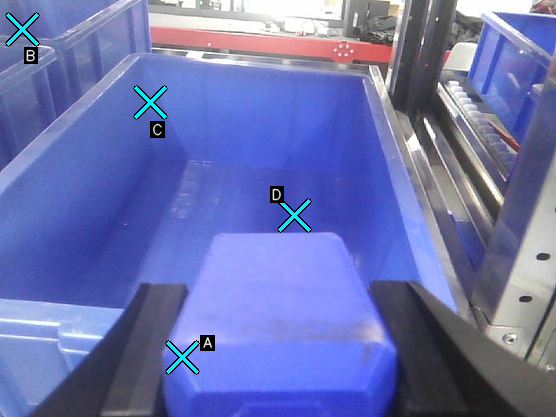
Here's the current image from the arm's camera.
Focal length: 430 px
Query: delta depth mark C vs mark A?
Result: 58.4 cm
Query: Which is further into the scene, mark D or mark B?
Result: Mark B
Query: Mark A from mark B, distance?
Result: 120.1 cm
